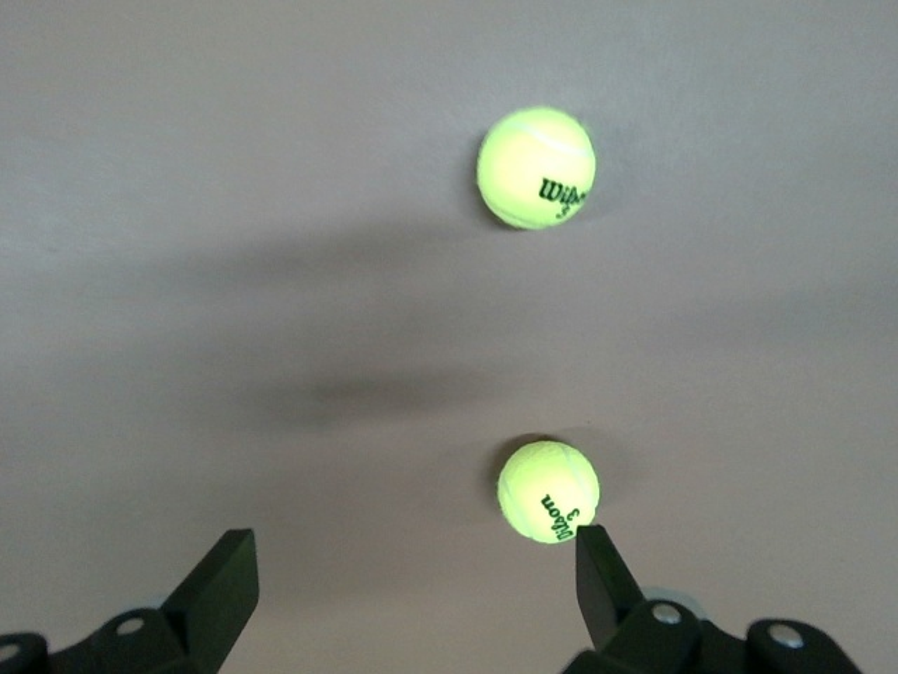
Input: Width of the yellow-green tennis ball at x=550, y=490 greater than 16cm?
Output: no
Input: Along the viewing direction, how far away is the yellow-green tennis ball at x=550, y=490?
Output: 345mm
